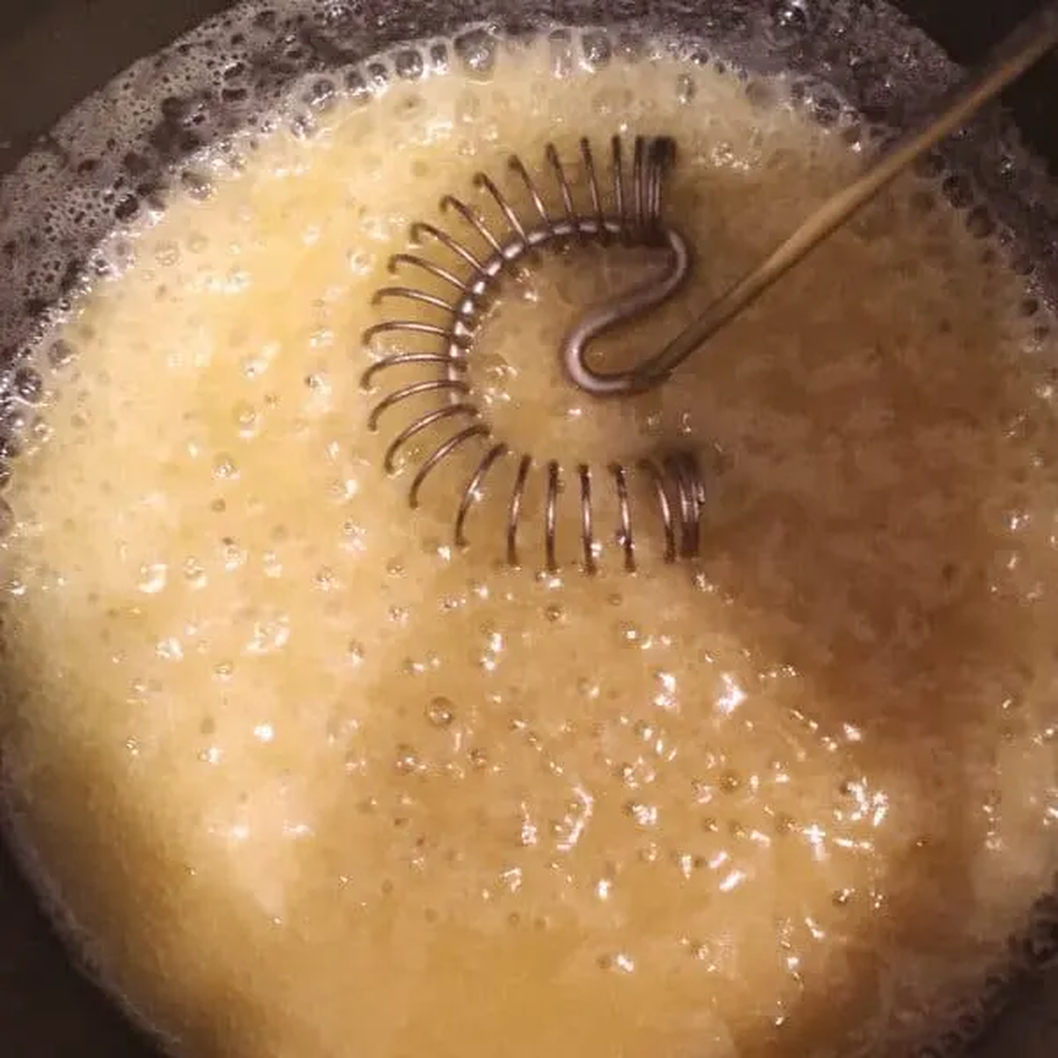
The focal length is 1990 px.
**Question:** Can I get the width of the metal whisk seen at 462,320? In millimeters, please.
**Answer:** About 65 mm across.

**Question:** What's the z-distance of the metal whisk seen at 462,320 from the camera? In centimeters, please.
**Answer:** Estimated at 30.7 cm.

